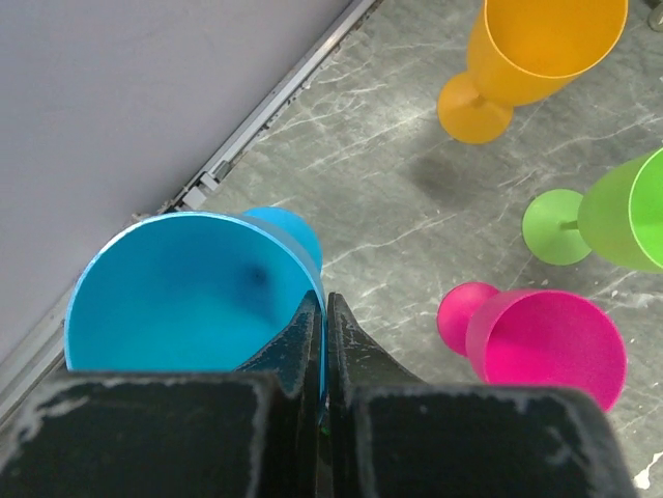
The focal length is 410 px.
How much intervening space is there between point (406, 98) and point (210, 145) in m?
0.212

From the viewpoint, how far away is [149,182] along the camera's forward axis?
1.306ft

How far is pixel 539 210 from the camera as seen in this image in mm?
397

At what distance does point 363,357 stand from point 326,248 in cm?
32.2

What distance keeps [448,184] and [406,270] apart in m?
0.096

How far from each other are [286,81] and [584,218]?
0.316 m

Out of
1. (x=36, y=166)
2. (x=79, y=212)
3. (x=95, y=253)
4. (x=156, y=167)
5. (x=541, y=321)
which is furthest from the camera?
(x=95, y=253)

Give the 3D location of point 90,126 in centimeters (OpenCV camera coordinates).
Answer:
(-16.9, -8.8, 28.3)

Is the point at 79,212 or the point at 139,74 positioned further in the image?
the point at 79,212

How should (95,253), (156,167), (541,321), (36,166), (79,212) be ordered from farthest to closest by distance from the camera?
1. (95,253)
2. (156,167)
3. (79,212)
4. (541,321)
5. (36,166)

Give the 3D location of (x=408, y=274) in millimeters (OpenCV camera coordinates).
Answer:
(78, 23, 408)

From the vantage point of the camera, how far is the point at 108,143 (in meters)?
0.311

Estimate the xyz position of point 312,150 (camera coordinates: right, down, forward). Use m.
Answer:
(-0.019, -0.103, 0.416)

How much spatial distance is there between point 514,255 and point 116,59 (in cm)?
37.3

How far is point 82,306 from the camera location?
135 mm

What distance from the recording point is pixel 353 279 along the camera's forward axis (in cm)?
41.1

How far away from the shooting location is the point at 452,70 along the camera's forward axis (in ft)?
1.336

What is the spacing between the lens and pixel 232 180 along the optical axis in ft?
1.380

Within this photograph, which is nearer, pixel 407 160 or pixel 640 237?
pixel 640 237

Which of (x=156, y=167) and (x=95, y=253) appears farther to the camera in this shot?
(x=95, y=253)

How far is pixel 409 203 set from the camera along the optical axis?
1.339 ft

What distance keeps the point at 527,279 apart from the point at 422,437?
0.410 meters

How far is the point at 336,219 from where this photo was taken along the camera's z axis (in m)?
0.413
